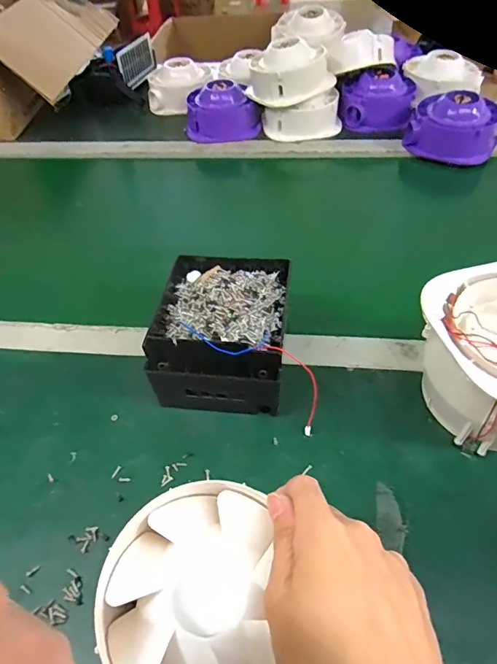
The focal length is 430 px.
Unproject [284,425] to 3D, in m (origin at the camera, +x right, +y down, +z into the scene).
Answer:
(0.033, 0.085, 0.391)

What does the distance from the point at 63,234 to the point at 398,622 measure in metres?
1.137

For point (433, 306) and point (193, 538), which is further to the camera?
point (433, 306)

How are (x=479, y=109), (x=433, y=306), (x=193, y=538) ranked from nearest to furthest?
(x=193, y=538) → (x=433, y=306) → (x=479, y=109)

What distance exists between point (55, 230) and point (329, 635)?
1176 millimetres

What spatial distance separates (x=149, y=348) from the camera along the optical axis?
374 mm

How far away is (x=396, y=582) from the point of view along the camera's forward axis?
7.73 inches

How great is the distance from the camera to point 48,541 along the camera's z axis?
0.335m

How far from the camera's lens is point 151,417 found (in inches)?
15.77

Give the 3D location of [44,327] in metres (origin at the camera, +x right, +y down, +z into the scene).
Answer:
(-0.234, -0.005, 0.494)

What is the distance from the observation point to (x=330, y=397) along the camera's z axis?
15.82 inches

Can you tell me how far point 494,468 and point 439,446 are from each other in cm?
4.5

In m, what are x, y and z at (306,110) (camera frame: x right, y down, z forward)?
(0.097, -0.371, 0.721)

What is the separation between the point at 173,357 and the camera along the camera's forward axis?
1.224ft

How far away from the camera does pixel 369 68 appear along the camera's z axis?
760mm

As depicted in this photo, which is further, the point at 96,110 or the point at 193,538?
the point at 96,110

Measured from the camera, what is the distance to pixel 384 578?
195 mm

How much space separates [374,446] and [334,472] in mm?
43

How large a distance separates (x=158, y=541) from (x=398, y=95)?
2.600 feet

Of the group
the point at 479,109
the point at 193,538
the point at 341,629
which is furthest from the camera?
the point at 479,109

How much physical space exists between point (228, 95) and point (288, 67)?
11.9 centimetres

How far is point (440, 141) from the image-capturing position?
0.685 meters

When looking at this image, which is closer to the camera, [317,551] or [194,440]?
[317,551]
